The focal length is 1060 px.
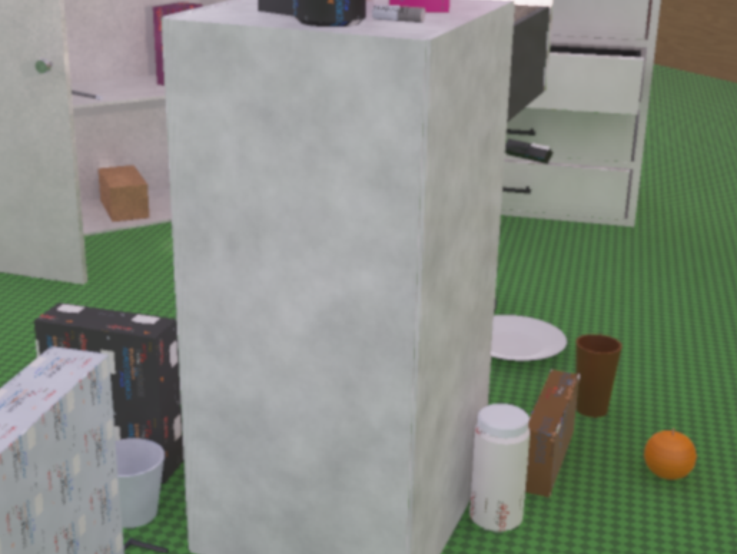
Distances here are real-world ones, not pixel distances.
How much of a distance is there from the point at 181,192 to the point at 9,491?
36.3cm

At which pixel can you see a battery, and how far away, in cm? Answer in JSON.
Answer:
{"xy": [398, 13], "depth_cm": 101.7}

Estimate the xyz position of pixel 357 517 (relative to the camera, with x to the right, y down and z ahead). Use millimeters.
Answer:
(-12, 257, 1140)

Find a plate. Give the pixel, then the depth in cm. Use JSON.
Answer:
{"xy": [524, 338], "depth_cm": 180.3}

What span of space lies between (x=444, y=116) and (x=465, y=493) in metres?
0.538

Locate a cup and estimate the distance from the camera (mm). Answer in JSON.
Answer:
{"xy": [142, 484], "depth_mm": 1266}

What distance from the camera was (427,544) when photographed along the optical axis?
3.919ft

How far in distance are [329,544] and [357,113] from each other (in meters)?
0.483

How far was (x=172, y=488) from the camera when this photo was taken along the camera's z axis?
1.372 meters

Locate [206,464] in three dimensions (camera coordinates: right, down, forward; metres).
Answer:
(-0.181, 0.210, 1.195)

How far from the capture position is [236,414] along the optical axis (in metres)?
1.154

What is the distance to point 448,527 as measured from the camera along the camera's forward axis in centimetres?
127.7

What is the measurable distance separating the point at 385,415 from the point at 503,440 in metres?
0.226

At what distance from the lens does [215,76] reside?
1020 mm

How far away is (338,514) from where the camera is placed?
45.21 inches

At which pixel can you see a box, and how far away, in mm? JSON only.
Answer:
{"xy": [550, 431], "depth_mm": 1344}

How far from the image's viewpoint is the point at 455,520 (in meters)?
1.306

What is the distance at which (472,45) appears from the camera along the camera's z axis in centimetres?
105.4
